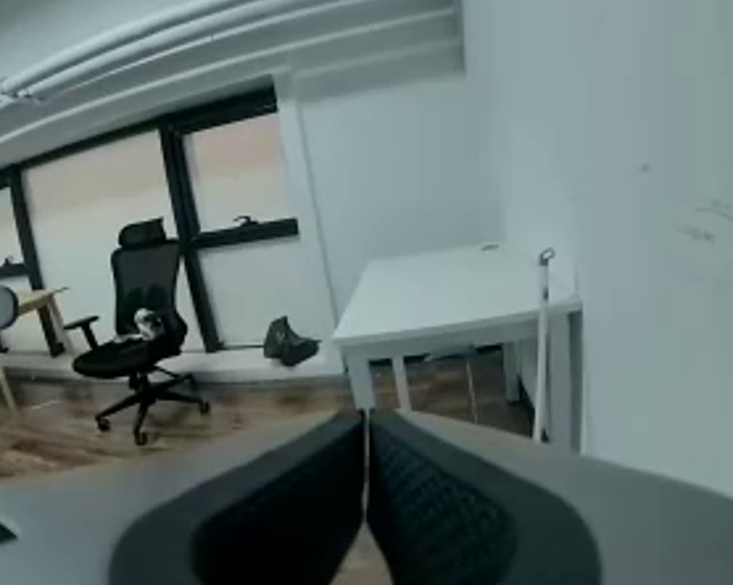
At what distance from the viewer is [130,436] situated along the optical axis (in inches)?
80.66

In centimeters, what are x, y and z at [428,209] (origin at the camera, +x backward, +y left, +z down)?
(-213.8, -34.3, -45.0)

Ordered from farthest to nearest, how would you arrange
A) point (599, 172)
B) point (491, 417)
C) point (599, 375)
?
point (491, 417)
point (599, 375)
point (599, 172)

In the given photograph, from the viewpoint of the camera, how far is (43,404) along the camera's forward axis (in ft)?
8.10

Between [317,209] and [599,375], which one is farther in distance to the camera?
[317,209]

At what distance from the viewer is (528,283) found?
109.2 cm

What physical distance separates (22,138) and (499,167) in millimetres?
3353

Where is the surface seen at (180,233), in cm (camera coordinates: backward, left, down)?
(-260.3, 129.6, -37.9)

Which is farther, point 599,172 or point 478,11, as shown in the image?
point 478,11

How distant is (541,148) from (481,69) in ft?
2.49

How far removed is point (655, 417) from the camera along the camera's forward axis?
0.61 metres

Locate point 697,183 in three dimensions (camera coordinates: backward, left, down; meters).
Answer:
(-0.399, -0.415, -0.118)

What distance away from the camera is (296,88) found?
6.602 feet

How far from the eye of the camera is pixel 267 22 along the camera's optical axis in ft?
5.66

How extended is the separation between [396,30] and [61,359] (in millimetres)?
3684

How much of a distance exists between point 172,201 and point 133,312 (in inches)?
31.45

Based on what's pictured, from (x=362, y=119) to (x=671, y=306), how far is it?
1.86m

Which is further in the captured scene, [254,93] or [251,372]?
[251,372]

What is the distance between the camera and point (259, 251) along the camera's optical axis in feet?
8.60

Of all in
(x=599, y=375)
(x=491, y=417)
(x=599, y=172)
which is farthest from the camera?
(x=491, y=417)

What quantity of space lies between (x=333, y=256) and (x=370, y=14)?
4.604 feet

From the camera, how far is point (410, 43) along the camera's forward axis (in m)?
1.87

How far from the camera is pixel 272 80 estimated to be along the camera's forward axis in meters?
2.06
